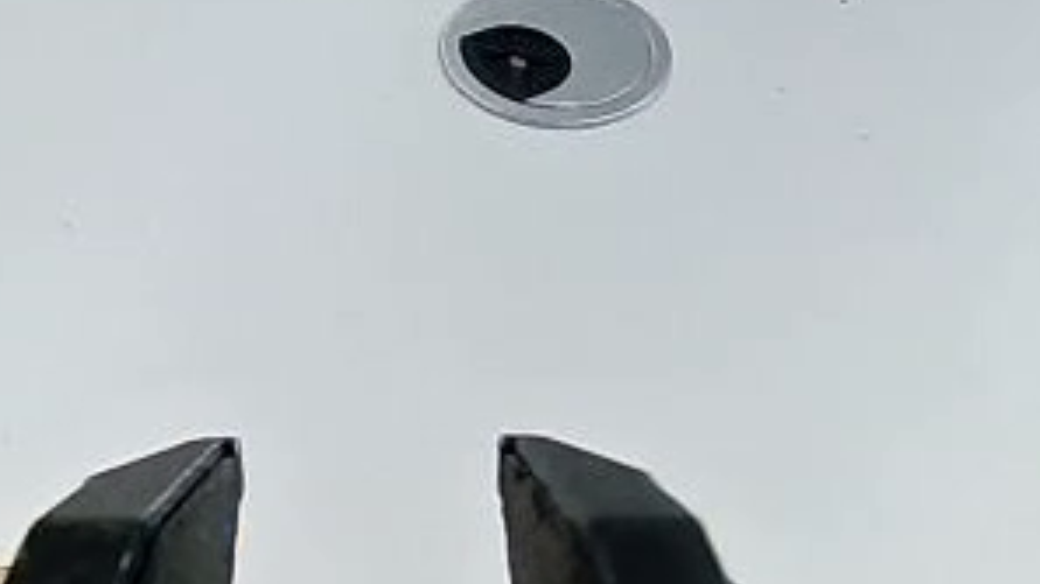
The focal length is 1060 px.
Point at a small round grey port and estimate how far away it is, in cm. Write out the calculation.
Location: (544, 50)
Edge pixels: (442, 54), (667, 54)
Size in pixels = 667 - 442 = 225 px
Real size: about 5.8 cm
Depth = focal length * real size / size in pixels = 1060 * 5.8 / 225 = 27.3 cm
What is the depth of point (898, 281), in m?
0.23
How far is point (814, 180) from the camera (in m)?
0.25
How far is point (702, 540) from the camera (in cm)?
7.1
